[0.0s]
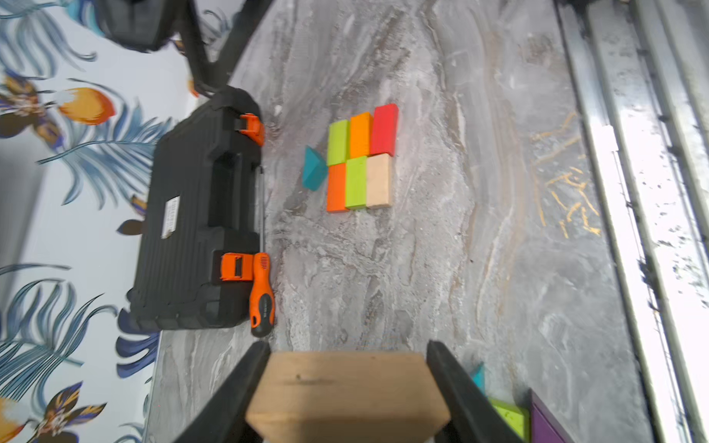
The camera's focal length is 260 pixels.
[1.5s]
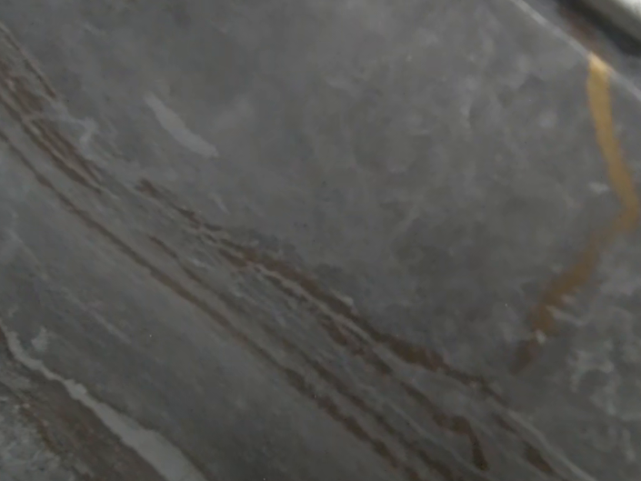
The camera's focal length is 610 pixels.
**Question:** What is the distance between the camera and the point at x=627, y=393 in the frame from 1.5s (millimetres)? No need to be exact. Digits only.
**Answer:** 82

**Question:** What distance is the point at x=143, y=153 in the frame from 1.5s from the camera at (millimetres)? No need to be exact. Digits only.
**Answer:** 100

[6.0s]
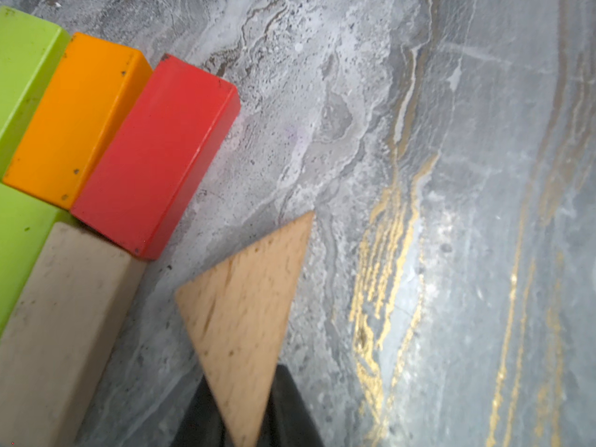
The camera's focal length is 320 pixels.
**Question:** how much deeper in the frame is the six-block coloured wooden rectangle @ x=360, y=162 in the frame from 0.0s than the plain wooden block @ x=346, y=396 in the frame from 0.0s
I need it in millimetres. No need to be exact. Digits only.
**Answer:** 255

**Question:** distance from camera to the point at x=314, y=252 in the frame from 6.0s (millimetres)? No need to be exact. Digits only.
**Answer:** 106

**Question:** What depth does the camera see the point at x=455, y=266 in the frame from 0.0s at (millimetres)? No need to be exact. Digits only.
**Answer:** 259

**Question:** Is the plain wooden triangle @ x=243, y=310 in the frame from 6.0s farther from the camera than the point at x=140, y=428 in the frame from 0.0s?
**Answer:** no

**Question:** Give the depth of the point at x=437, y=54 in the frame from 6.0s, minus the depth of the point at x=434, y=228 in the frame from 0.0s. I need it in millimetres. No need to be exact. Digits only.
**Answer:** -157

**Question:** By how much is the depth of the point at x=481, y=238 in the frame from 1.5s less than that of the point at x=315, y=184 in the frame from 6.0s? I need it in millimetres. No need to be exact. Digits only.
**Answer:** 24

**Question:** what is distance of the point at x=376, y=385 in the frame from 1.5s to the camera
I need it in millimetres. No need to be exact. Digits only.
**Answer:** 94

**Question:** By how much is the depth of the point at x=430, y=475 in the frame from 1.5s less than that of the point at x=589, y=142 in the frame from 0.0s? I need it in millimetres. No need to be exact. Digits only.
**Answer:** 124

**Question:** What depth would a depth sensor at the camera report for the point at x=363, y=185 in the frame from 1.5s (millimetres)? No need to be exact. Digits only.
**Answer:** 89

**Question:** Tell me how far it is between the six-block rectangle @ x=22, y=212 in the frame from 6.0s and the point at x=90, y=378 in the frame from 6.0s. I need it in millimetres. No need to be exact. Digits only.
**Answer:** 53

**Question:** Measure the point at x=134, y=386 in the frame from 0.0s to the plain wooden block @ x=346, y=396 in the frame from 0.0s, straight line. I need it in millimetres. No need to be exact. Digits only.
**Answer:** 722

